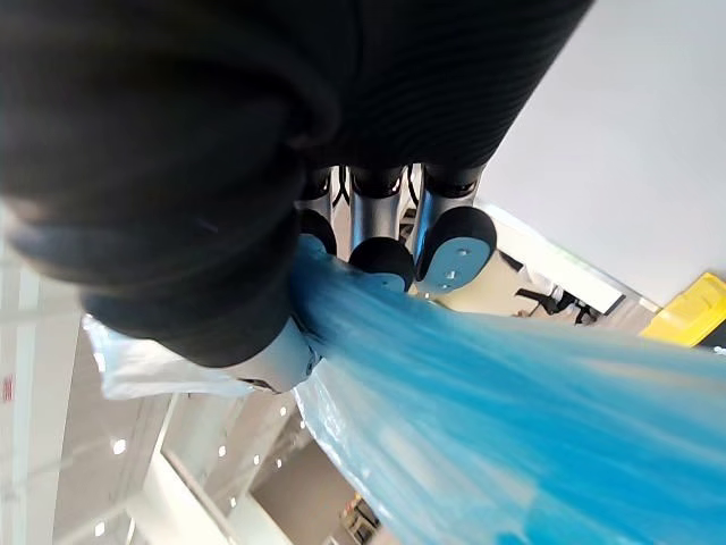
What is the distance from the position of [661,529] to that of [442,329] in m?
0.06

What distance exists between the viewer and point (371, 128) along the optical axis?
0.07m

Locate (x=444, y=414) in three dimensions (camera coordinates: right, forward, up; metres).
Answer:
(0.023, 0.086, -0.032)

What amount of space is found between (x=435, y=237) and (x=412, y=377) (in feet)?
0.15

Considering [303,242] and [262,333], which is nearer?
[262,333]

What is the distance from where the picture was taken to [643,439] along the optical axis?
2.99 inches

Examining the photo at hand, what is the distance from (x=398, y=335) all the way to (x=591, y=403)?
0.05 m

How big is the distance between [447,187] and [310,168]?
0.04 metres

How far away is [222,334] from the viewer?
70 mm

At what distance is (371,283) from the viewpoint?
0.10 m

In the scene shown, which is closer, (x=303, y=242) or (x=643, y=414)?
(x=643, y=414)

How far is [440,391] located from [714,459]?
2.35 inches

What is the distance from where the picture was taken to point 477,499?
0.09m

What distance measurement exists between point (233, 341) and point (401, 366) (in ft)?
0.14

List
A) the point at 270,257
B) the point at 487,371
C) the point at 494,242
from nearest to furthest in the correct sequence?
the point at 270,257
the point at 487,371
the point at 494,242

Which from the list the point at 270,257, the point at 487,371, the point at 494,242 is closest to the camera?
the point at 270,257

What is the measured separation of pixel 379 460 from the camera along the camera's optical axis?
0.329ft

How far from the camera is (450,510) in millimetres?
90

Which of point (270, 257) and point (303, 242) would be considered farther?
point (303, 242)

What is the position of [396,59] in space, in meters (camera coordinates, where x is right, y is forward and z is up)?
(0.007, 0.053, 0.035)

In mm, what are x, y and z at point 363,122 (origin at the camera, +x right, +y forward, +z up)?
(2, 66, 31)

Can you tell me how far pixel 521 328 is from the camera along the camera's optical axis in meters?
0.09

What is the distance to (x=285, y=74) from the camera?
0.163 feet
